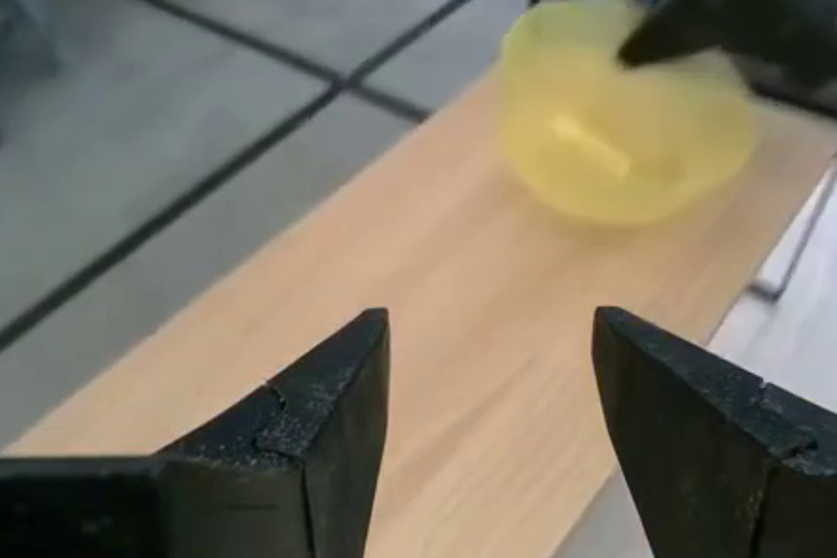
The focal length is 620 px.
> Does a 8.5 cm opening suffice to grasp the yellow bowl at <625, 139> across its width?
No
